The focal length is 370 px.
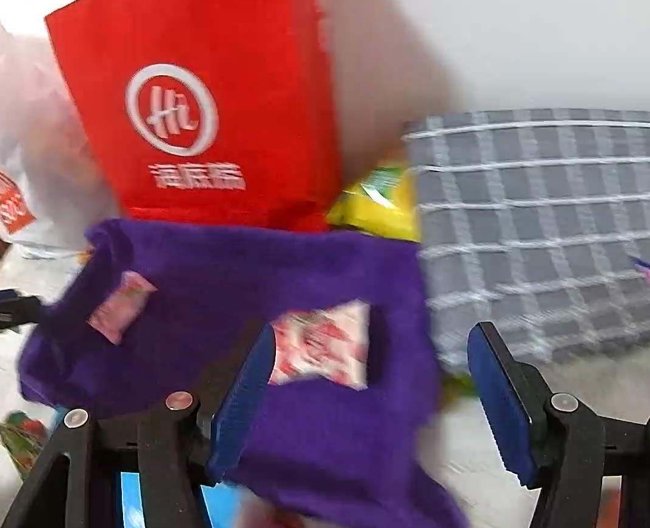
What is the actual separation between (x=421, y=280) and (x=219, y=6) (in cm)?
23.9

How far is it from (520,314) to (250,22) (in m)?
0.270

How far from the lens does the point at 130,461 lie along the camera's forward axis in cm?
6.1

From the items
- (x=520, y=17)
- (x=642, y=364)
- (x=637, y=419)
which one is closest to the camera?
(x=637, y=419)

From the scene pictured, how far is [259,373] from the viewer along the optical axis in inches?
3.68

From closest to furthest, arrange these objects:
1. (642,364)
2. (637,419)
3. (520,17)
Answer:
(637,419) < (642,364) < (520,17)

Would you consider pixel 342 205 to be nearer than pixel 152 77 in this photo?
No

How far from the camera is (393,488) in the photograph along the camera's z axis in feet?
0.585

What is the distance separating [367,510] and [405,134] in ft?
0.982

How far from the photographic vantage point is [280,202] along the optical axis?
1.016 ft

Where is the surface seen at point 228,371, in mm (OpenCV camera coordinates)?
(-23, 26, 86)

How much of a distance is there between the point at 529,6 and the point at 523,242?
0.724ft

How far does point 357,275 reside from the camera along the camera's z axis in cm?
30.4

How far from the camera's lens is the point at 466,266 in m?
0.257

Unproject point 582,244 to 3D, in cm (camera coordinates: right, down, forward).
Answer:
(21.3, -1.2, 25.8)

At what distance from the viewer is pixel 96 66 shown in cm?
22.8

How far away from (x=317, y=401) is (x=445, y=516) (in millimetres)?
117

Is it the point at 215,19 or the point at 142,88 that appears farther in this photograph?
the point at 142,88

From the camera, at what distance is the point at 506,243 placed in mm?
265

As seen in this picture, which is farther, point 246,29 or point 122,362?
point 122,362

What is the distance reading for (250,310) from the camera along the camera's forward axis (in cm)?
31.2

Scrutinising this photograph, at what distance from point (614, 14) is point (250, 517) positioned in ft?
1.637

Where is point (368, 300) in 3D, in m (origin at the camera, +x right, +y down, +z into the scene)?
(0.034, 0.029, 0.290)
